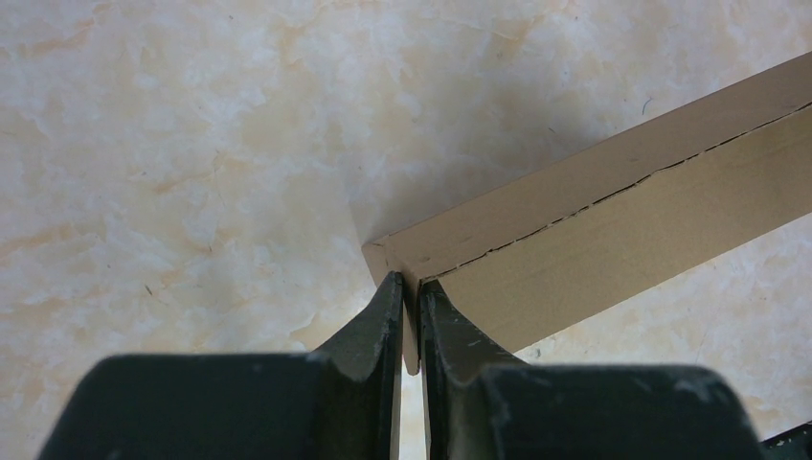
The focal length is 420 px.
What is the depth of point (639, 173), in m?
0.182
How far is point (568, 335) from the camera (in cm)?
38.5
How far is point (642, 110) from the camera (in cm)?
40.0
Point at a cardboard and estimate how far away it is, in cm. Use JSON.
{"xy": [545, 225], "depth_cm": 17.3}
